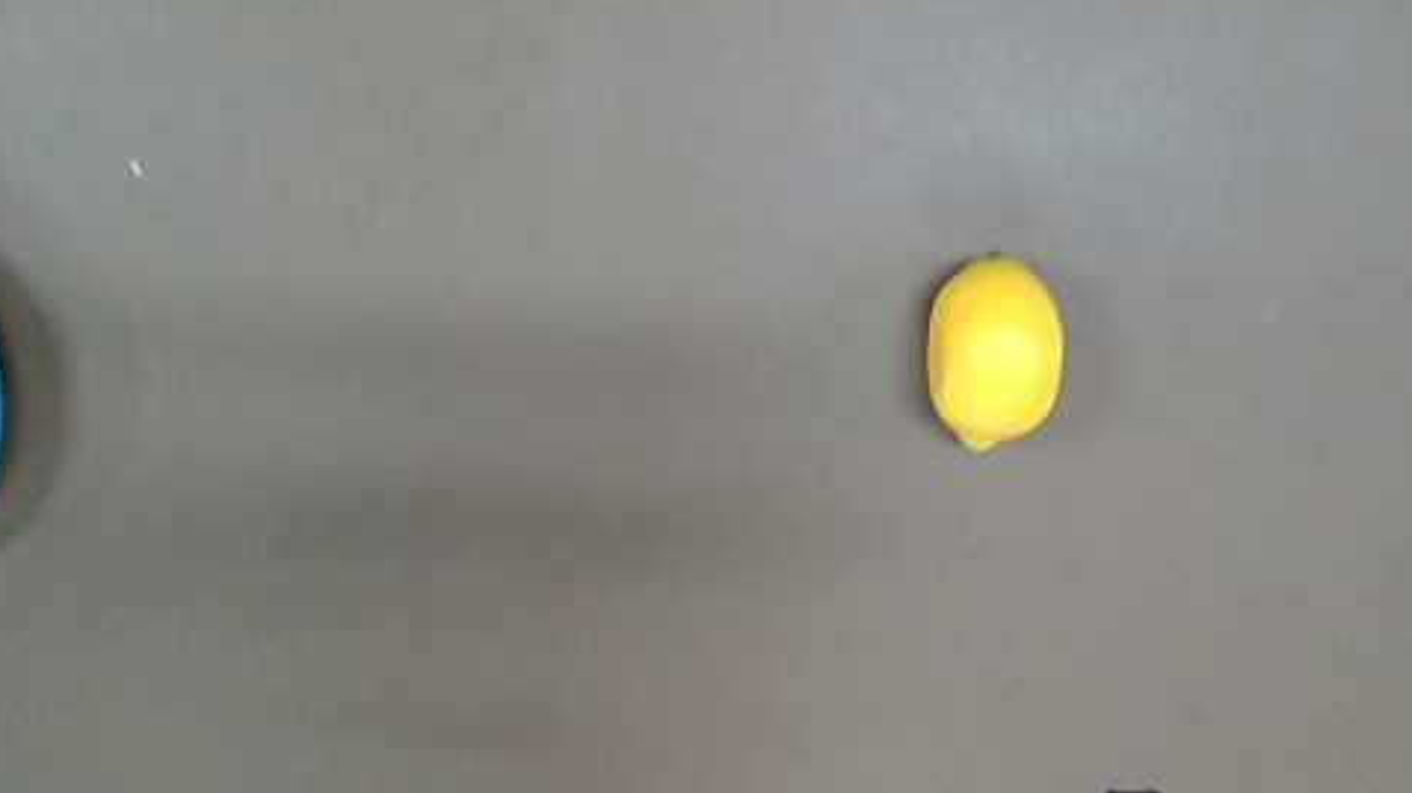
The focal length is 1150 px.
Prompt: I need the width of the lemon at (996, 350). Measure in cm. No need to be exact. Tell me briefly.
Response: Just about 6 centimetres.

